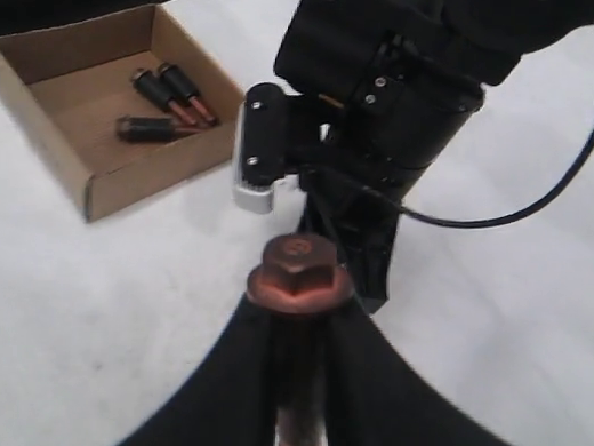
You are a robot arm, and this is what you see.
Does a 8 centimeters opening suffice to grasp the cardboard box across its width?
A: Yes
B: No
B
Depth check: which is nearer the camera, the cardboard box or the copper-coloured bolt?
A: the copper-coloured bolt
B: the cardboard box
A
